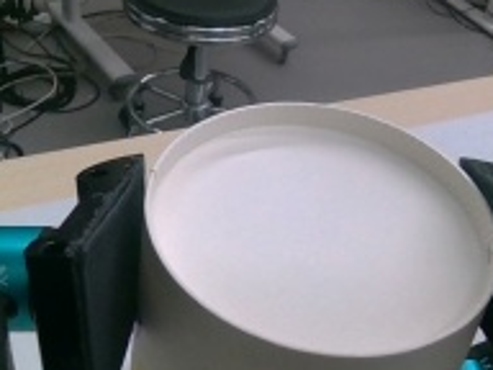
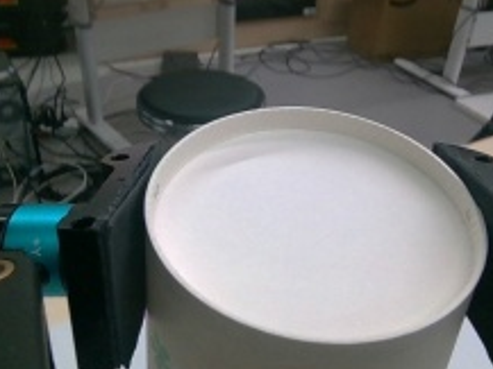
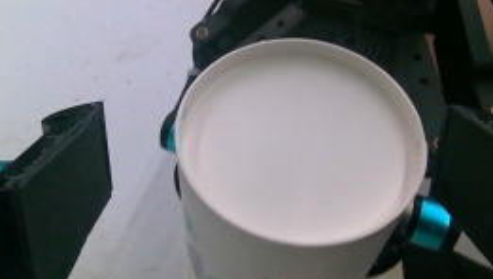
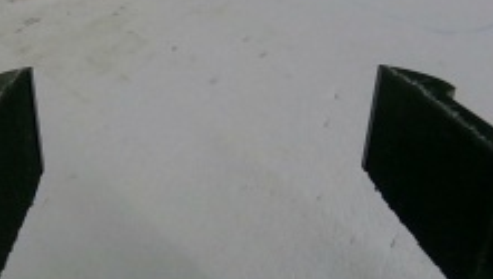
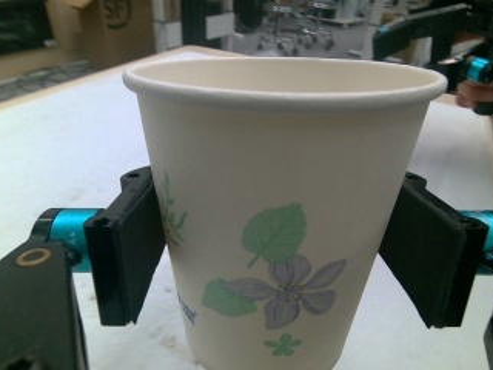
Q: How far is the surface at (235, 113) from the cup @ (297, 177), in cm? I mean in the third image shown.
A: 2.0 centimetres
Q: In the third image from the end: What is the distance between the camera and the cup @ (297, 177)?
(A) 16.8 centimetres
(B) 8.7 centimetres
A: (B) 8.7 centimetres
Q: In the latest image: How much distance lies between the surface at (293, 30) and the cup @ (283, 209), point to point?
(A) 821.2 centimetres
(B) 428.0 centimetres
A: (B) 428.0 centimetres
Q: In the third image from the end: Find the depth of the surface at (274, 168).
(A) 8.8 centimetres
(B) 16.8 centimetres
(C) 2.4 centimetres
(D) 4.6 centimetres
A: (A) 8.8 centimetres
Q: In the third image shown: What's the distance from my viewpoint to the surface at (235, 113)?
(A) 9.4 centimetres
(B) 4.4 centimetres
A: (A) 9.4 centimetres
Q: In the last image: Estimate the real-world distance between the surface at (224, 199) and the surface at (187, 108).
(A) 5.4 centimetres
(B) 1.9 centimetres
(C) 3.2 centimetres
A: (B) 1.9 centimetres
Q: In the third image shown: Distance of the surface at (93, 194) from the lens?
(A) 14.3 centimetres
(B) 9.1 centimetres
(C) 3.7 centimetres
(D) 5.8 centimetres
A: (B) 9.1 centimetres
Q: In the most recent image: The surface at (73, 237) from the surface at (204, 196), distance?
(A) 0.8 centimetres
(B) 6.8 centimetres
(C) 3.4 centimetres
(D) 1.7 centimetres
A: (C) 3.4 centimetres
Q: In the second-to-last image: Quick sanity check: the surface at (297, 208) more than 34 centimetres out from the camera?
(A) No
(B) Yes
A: (A) No
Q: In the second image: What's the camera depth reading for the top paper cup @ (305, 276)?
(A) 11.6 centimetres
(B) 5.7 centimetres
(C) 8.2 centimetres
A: (C) 8.2 centimetres
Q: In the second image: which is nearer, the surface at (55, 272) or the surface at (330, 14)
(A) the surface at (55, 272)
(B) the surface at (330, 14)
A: (A) the surface at (55, 272)
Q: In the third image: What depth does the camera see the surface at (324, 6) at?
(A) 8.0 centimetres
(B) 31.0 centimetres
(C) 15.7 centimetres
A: (C) 15.7 centimetres
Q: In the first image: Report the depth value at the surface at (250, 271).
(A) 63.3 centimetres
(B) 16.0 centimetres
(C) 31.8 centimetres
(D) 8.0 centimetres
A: (D) 8.0 centimetres
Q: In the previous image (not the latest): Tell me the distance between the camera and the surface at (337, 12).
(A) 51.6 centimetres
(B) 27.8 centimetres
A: (B) 27.8 centimetres
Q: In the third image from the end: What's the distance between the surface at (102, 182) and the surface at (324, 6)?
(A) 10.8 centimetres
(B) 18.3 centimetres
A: (A) 10.8 centimetres
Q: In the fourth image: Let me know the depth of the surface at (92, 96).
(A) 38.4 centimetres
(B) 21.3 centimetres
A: (B) 21.3 centimetres
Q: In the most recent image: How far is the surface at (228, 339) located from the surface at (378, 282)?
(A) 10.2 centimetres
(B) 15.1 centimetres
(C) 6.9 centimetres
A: (B) 15.1 centimetres
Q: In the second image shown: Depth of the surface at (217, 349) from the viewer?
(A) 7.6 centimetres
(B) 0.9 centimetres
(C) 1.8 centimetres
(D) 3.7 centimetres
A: (A) 7.6 centimetres
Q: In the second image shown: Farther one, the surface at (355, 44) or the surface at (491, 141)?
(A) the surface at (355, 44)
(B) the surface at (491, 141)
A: (A) the surface at (355, 44)
